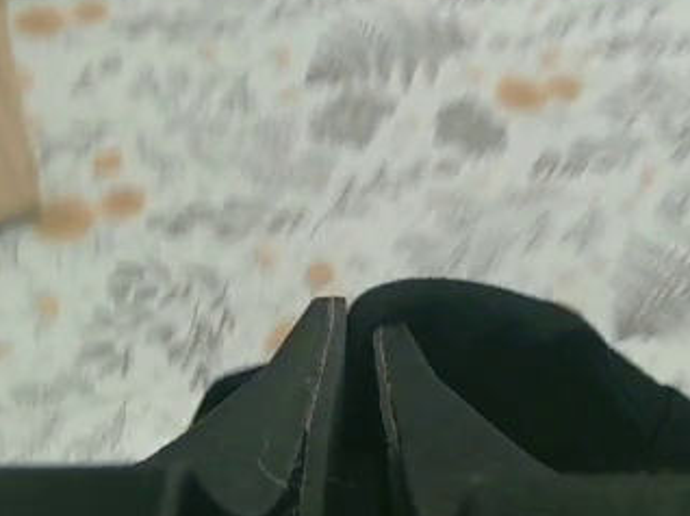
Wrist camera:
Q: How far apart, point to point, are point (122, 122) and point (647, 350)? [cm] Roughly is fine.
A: 40 centimetres
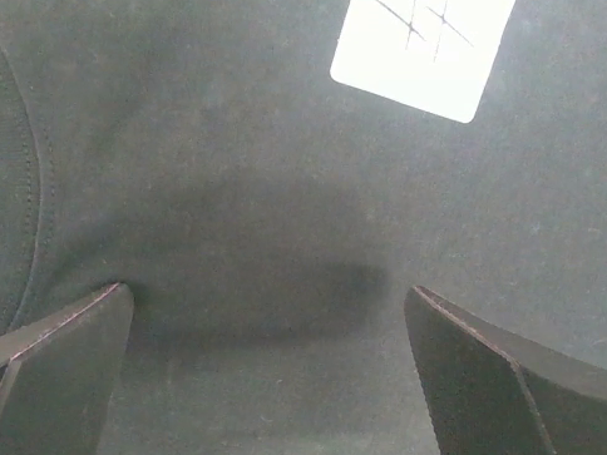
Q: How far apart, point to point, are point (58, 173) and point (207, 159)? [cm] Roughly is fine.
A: 4 centimetres
